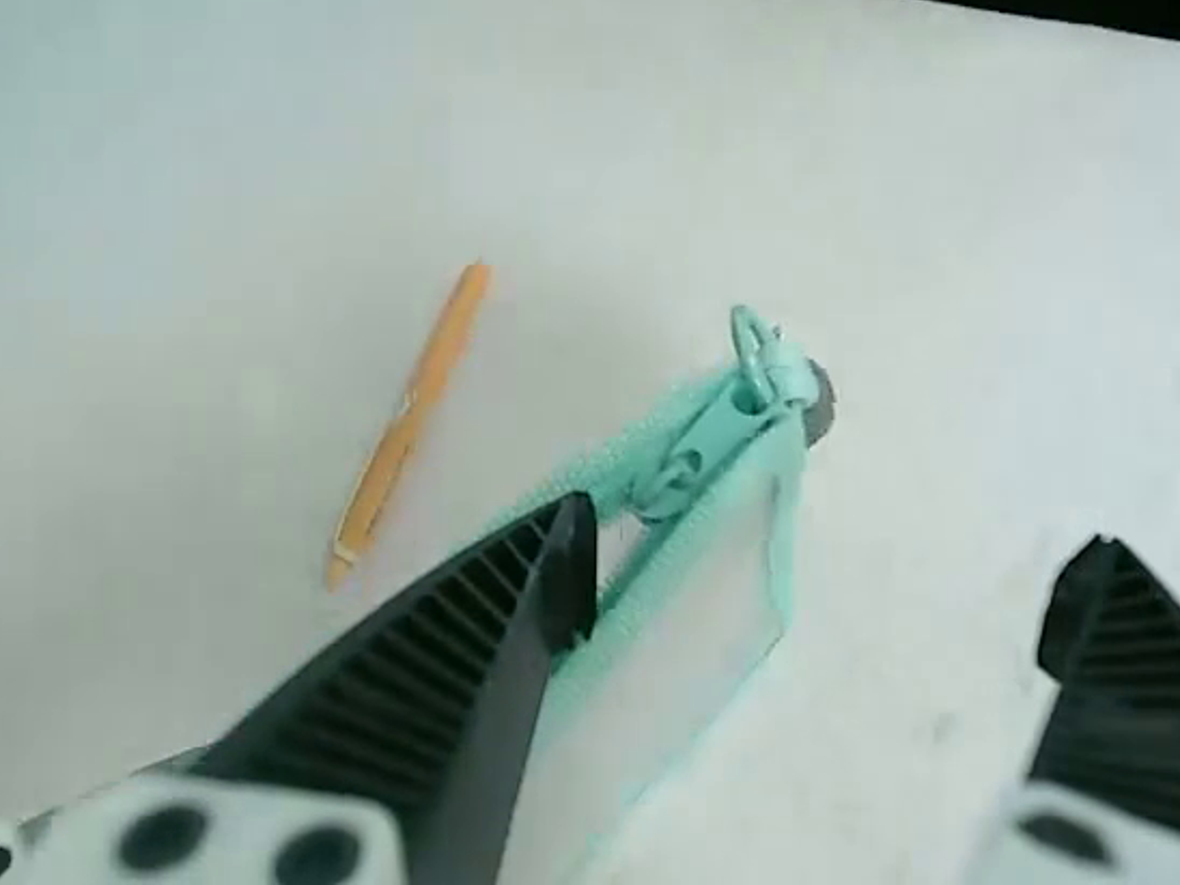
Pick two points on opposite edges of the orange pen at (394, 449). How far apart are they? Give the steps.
Real span ≈ 13.7 cm
Opposite edges: (327, 587), (484, 266)
Span in pixels = √((484 − 327)² + (587 − 266)²) = 357 px
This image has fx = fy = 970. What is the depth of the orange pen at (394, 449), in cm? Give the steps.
Depth = focal length × real span ÷ span in pixels = 970 × 13.7 ÷ 357 = 37.2 cm
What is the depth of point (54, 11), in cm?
47.2
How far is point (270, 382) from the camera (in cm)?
38.8
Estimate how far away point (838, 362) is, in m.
0.363
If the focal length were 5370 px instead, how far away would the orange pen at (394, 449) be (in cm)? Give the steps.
Depth = focal length × real span ÷ span in pixels = 5370 × 13.7 ÷ 357 = 206.1 cm
